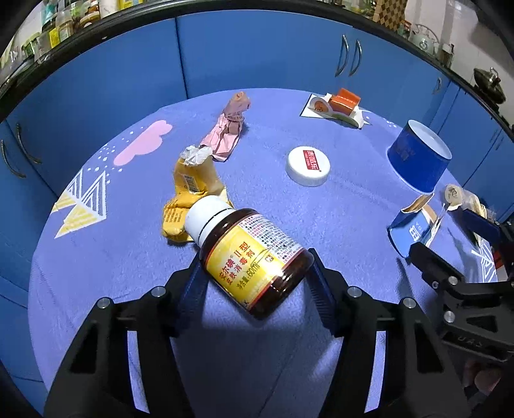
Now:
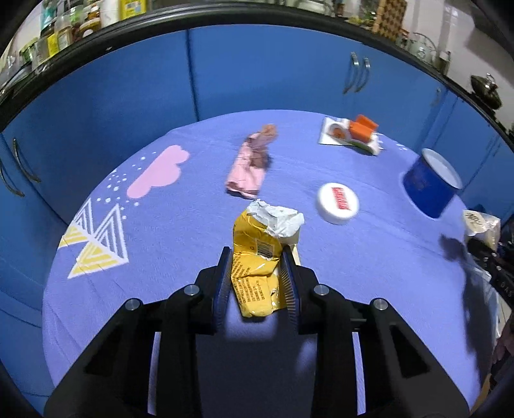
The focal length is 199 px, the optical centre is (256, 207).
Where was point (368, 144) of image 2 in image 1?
[351, 116]
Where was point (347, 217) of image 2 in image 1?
[316, 178]
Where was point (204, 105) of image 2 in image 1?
[193, 85]
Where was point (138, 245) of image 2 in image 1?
[117, 203]
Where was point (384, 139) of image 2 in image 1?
[372, 116]
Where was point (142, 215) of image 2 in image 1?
[124, 179]
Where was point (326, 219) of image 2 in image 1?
[295, 180]
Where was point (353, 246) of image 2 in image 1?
[324, 208]
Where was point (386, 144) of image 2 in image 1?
[373, 120]
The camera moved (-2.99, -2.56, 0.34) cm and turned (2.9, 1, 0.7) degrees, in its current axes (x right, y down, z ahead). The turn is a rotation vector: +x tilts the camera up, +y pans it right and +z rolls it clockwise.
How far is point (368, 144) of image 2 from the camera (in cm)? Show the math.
Match in image 1: (351, 116)
Lens distortion: too large to triangulate
Estimated depth: about 22.4 cm
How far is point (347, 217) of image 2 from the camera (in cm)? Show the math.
Match in image 1: (316, 178)
Lens distortion: too large to triangulate
Estimated depth: about 15.7 cm
